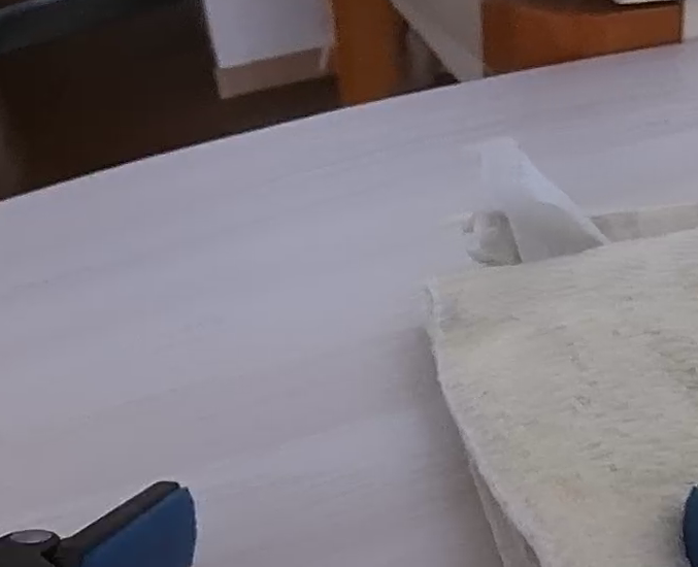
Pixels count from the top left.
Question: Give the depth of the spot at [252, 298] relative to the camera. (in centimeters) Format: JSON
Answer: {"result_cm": 23.9}

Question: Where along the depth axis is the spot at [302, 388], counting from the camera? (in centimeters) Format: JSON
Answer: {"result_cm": 20.5}

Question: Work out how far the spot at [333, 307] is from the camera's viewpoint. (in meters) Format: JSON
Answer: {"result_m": 0.230}

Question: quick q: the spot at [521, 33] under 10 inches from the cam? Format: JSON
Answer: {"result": false}

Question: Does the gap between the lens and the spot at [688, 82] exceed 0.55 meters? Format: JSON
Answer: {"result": false}

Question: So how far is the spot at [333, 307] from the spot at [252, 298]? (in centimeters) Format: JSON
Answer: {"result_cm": 2.7}

